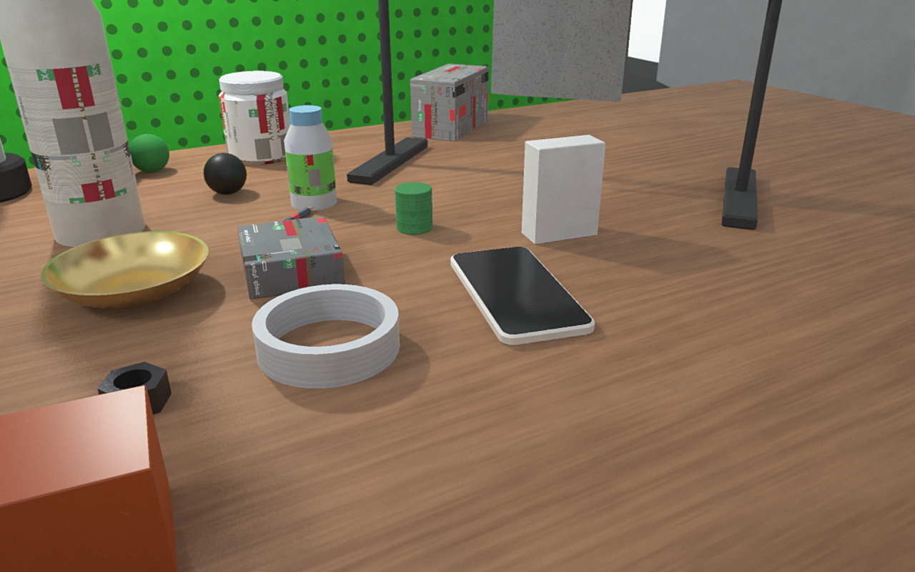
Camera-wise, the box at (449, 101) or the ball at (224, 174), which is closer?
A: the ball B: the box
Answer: A
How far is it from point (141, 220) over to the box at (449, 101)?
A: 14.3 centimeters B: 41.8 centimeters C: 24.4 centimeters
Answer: B
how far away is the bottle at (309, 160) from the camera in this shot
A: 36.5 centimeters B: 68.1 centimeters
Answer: B
